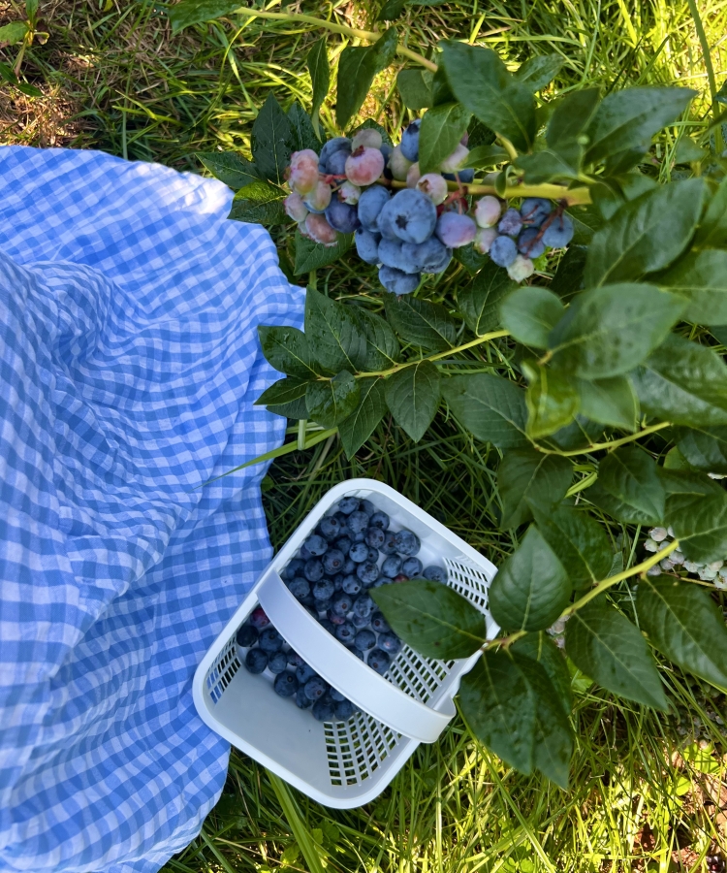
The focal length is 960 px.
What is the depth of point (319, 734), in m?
0.746
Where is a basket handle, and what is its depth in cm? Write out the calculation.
Location: (348, 666)
Edge pixels: (257, 591), (437, 738)
Apparent size = √((437 - 257)² + (738 - 591)²) = 232 px
Real size ≈ 14.2 cm
Depth = focal length · real size / apparent size = 960 · 14.2 / 232 = 58.8 cm
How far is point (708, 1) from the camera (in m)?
0.793
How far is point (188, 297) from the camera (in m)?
0.784
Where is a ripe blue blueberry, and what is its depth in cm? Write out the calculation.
Location: (410, 215)
Edge pixels: (385, 206), (434, 225)
Apparent size = √((434 - 385)² + (225 - 206)²) = 53 px
Real size ≈ 1.9 cm
Depth = focal length · real size / apparent size = 960 · 1.9 / 53 = 34.4 cm
